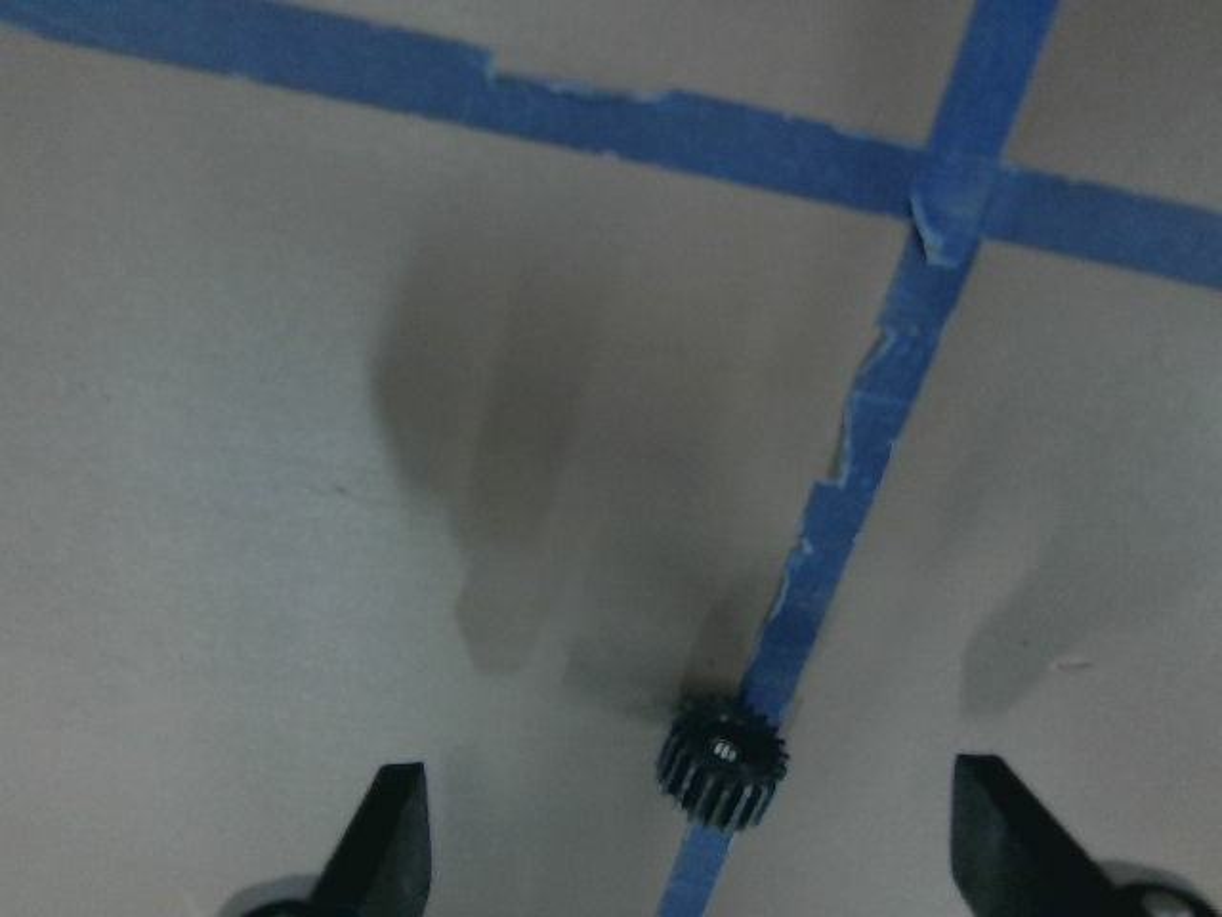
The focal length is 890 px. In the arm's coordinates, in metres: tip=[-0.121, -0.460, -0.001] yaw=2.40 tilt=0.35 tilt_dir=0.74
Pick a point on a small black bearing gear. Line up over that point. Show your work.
Small black bearing gear: pixel (722, 759)
Going straight down, the gripper lands at: (684, 779)
Error right in the picture: about 0.007 m
Error up in the picture: about 0.009 m
Picture right, in the arm's axes = (cos(yaw), sin(yaw)) = (cos(2.40), sin(2.40)) = (-0.737, 0.675)
Picture up, in the arm's axes = (-sin(yaw), cos(yaw)) = (-0.675, -0.737)
Move = error right * picture right + error up * picture up = 0.007 * (-0.737, 0.675) + 0.009 * (-0.675, -0.737) = (-0.011, -0.002) m
Goal = tip + move = (-0.121, -0.460) + (-0.011, -0.002) = (-0.132, -0.462) m
Length of the move = sqrt((-0.011)^2 + (-0.002)^2) = 0.011 m
Lined up to begin with (within 0.02 m)? 0.011 < 0.02, so yes
